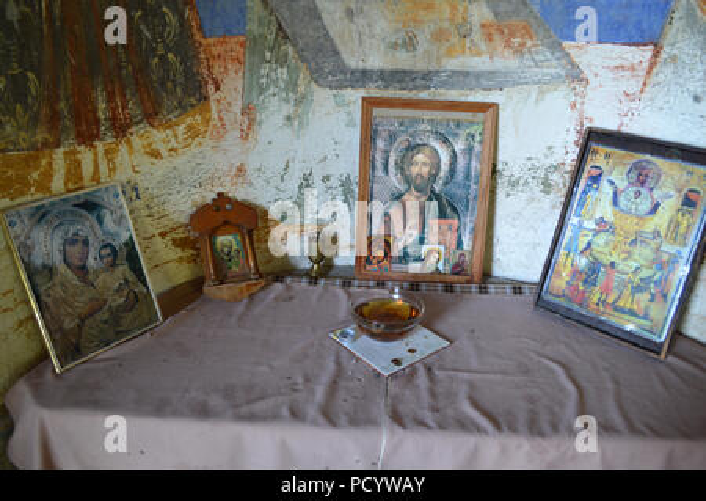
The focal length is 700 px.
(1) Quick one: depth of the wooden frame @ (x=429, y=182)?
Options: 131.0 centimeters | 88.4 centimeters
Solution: 131.0 centimeters
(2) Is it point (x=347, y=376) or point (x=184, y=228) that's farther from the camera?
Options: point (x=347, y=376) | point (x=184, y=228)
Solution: point (x=184, y=228)
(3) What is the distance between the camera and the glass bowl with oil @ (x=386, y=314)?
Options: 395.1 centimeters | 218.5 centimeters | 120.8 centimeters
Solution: 120.8 centimeters
